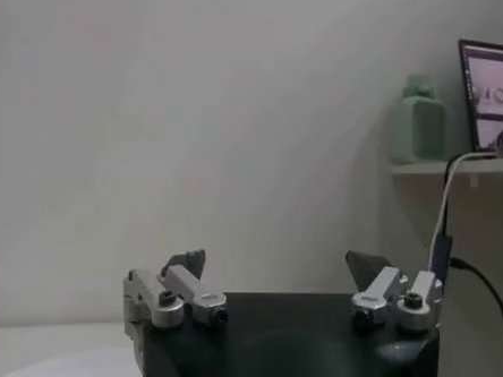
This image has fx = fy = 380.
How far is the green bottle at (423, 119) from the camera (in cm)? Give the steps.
Real size: about 10.1 cm
Opposite edges: (390, 119), (445, 119)
Size in the image = 445 - 390 = 55 px
Depth = focal length * real size / size in the image = 380 * 10.1 / 55 = 69.8 cm
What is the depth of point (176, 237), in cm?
64.3
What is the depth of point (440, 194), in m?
0.761
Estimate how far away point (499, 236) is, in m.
0.766
